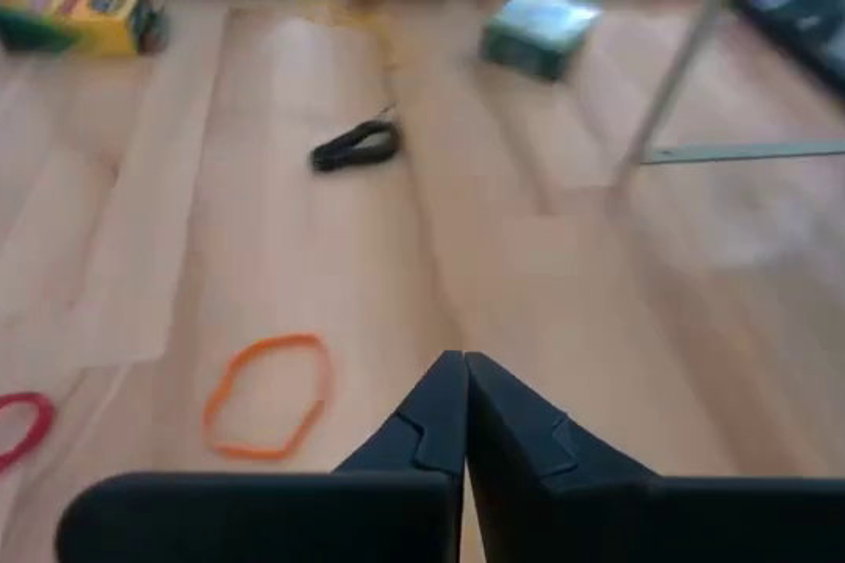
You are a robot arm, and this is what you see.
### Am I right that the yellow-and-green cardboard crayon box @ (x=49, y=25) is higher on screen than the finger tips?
yes

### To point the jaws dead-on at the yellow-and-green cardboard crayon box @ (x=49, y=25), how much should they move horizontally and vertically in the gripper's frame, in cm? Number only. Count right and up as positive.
(-29.2, 10.7)

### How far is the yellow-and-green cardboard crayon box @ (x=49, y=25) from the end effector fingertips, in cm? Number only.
44.9

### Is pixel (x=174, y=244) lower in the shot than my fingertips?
no

